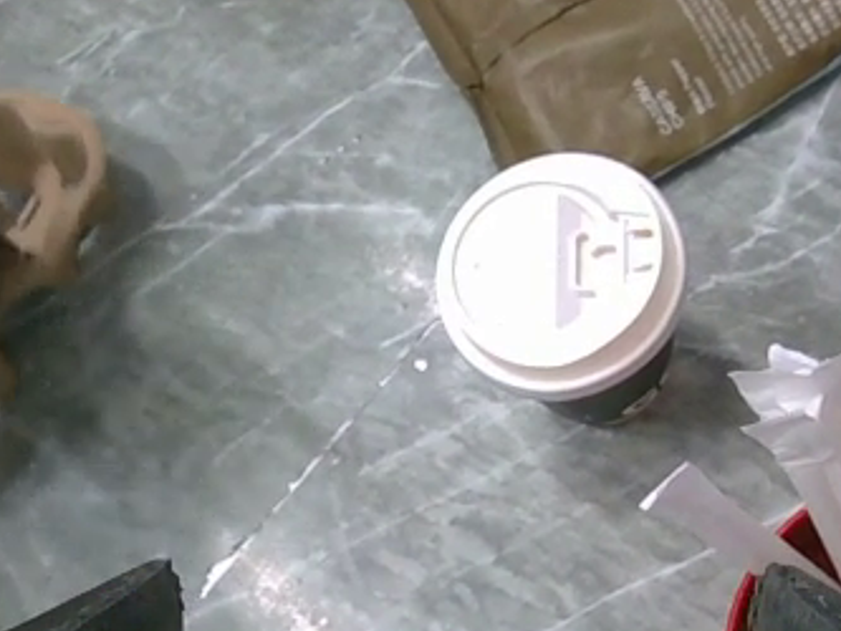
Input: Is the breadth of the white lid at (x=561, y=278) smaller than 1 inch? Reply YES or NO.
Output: NO
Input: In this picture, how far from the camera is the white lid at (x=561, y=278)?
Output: 34.2 centimetres.
